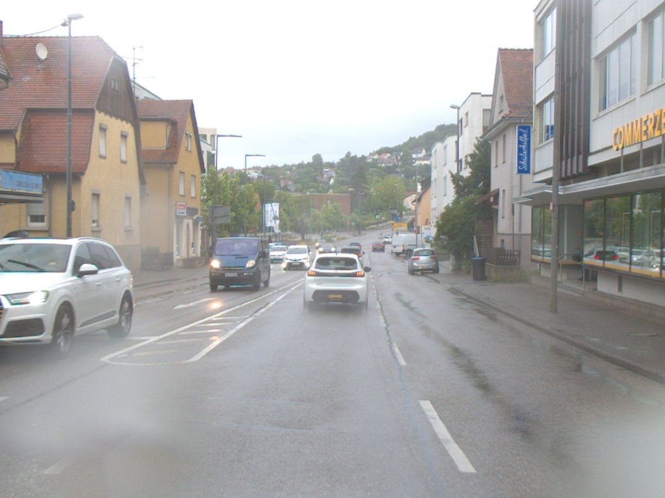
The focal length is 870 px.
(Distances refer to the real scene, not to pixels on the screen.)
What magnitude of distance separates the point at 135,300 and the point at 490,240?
3764cm

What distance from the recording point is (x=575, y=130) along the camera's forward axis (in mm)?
28950

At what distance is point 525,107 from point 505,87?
190 cm

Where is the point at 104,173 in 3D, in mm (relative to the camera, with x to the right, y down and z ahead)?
(-10488, -3320, 40179)

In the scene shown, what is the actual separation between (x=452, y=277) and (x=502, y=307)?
80.3 ft

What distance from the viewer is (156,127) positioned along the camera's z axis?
180ft

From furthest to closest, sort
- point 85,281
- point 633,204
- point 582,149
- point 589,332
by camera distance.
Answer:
1. point 582,149
2. point 633,204
3. point 589,332
4. point 85,281

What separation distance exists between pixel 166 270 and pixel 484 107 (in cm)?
2400

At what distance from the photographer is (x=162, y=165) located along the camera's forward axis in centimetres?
5406

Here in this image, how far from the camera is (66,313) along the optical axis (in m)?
12.5

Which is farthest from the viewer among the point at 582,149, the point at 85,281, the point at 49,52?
the point at 49,52

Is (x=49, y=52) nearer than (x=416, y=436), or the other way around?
(x=416, y=436)

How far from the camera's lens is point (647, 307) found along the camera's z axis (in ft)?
69.0

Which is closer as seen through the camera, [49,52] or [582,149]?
[582,149]

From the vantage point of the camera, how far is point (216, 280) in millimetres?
32574

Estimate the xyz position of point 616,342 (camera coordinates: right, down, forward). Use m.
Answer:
(4.88, 1.54, 15.02)

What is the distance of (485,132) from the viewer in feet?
181

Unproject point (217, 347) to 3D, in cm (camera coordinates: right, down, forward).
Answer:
(-187, 153, 1421)

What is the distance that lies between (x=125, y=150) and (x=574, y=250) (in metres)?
22.9

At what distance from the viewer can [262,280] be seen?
1300 inches

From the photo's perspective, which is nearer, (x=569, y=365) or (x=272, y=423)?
(x=272, y=423)

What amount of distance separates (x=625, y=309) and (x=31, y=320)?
51.6ft

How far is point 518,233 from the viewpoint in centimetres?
4462
